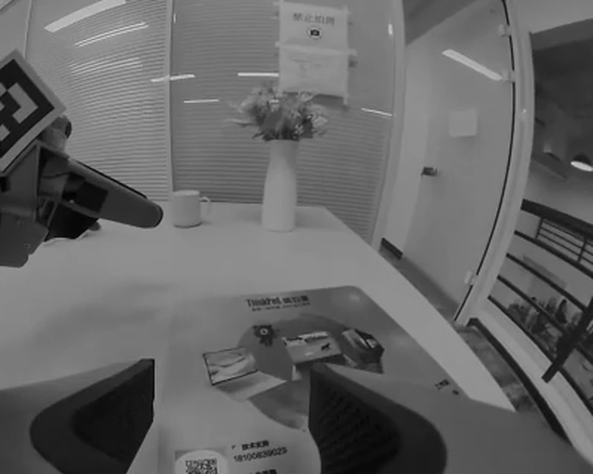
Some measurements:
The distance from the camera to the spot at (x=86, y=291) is 23.3 cm.
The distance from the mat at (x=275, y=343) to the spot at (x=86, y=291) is 28.8 cm.
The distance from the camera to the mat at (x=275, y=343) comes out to 22.6 cm.
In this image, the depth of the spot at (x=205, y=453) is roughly 10.7 cm.
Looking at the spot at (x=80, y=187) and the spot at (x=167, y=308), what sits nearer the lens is the spot at (x=80, y=187).
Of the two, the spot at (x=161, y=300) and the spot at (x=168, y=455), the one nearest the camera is the spot at (x=168, y=455).
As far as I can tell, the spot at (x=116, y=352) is 16.2 cm from the camera.
